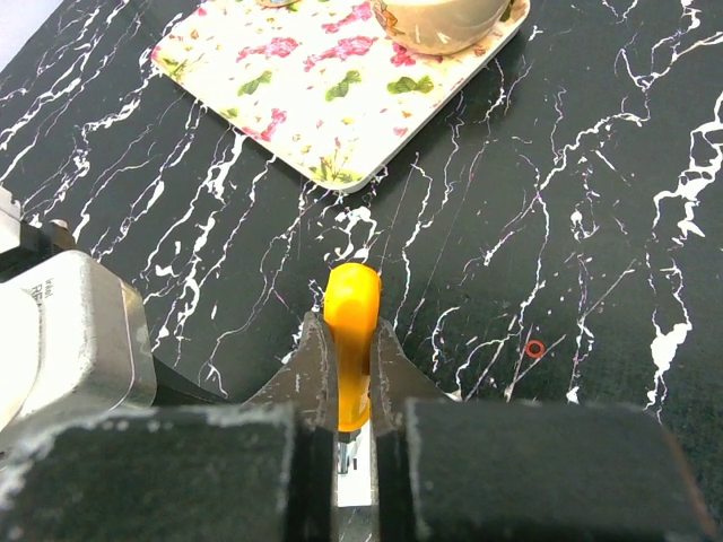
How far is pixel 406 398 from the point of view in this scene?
0.083 m

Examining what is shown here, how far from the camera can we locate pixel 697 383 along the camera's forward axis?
20.8cm

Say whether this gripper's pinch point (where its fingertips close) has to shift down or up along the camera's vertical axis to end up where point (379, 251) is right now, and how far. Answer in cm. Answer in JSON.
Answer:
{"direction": "up", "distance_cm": 3.5}

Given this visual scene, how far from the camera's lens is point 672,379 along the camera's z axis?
0.212 metres

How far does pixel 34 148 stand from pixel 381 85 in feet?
1.182

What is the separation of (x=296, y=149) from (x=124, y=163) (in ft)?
0.565

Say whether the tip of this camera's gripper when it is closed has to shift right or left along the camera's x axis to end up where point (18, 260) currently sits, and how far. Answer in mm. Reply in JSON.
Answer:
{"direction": "left", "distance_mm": 83}

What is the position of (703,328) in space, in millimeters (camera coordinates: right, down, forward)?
(168, 26, 217)

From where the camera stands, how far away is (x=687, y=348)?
0.216 m

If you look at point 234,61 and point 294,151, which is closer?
point 294,151

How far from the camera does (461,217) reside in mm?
280

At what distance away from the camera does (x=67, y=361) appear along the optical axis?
0.091 metres

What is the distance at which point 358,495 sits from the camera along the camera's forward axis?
217mm

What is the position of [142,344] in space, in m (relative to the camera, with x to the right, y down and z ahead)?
(-0.058, 0.018, 0.114)

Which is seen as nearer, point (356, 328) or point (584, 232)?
point (356, 328)

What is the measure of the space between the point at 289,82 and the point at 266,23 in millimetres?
96

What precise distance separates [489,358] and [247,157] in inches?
9.52

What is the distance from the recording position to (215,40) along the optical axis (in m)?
0.430

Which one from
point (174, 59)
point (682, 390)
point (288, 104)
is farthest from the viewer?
point (174, 59)

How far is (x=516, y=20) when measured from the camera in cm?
31.9

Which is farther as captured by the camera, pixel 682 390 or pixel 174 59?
pixel 174 59

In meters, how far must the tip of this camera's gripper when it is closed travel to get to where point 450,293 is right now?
0.123

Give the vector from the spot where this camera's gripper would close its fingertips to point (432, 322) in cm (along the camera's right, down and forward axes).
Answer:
(4.0, 0.8, 10.7)

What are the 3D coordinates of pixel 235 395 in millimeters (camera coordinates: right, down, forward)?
(-79, 73, 269)

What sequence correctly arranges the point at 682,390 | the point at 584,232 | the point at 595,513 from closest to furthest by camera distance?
the point at 595,513 < the point at 682,390 < the point at 584,232

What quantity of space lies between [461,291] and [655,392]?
0.352 feet

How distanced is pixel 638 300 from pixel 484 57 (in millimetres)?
195
